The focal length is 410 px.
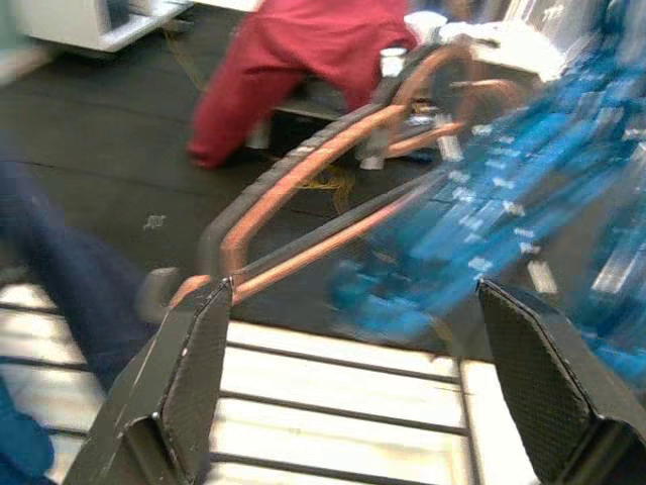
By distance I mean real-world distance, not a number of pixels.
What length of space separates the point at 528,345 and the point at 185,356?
0.069 m

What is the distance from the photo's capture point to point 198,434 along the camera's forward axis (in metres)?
0.078

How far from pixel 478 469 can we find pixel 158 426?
0.944m

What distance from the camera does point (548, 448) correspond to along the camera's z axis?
0.077 m

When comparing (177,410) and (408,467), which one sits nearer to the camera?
(177,410)

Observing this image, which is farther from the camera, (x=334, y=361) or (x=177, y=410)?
(x=334, y=361)

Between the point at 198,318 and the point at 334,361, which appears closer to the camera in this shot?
the point at 198,318

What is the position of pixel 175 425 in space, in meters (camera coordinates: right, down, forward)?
(-0.025, 0.032, 0.070)

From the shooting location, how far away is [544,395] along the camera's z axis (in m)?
0.079

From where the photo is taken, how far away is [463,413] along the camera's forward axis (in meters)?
0.914

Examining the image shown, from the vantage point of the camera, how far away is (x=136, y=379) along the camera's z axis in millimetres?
75

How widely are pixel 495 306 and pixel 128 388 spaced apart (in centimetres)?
8.3

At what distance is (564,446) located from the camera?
0.239 feet

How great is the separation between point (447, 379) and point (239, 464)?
0.505 meters

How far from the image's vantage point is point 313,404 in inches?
34.39

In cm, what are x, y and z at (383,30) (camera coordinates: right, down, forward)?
(17.1, -59.5, 118.3)

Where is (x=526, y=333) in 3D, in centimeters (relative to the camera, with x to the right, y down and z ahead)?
(4.3, 2.0, 8.6)

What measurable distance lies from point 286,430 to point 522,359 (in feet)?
2.739

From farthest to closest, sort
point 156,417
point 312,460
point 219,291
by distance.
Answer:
point 312,460 → point 219,291 → point 156,417

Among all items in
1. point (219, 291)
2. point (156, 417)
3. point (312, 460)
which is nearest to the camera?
point (156, 417)

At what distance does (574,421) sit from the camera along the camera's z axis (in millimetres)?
70

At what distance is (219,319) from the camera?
9.5cm
